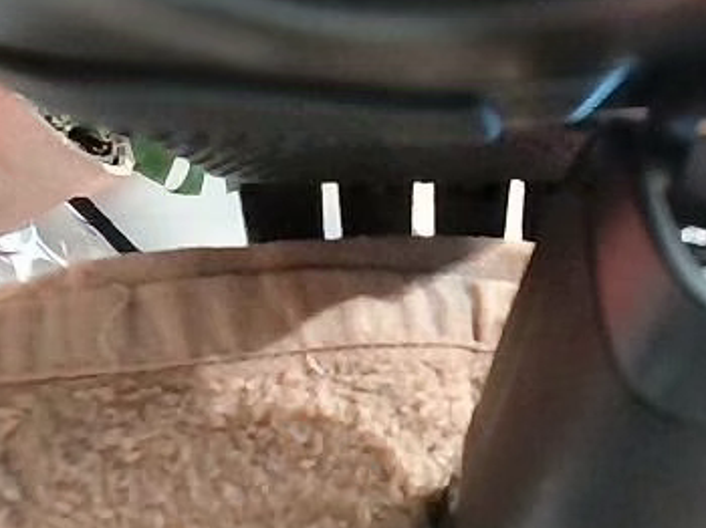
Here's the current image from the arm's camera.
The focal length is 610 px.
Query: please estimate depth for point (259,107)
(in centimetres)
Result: 6 cm
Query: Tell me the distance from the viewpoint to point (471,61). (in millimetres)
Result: 55 mm
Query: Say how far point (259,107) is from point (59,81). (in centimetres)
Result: 2 cm
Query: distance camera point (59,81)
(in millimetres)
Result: 64 mm
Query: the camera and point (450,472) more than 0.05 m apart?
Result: yes
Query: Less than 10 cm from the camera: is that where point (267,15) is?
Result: yes
